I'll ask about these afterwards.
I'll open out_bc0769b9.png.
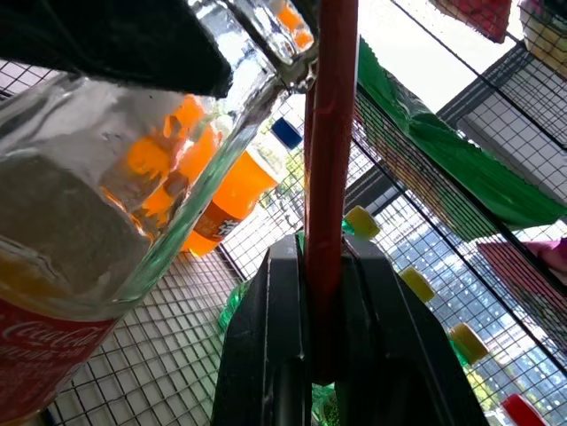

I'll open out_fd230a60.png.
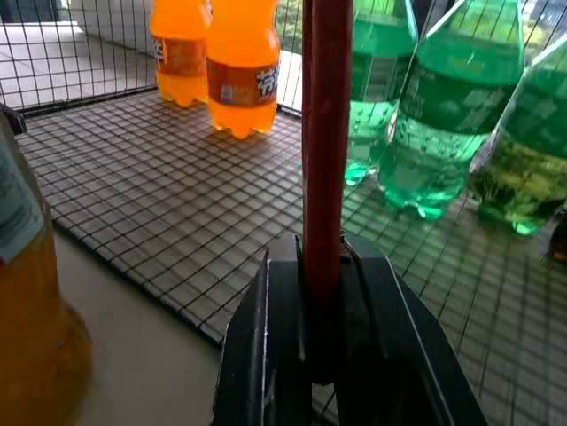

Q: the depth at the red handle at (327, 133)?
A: about 0.058 m
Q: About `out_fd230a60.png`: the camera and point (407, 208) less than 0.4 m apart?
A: yes
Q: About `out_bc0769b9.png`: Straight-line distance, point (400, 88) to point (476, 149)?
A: about 0.060 m
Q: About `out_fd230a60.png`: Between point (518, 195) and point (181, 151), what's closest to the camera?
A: point (518, 195)
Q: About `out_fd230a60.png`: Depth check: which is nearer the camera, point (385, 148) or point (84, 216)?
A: point (84, 216)
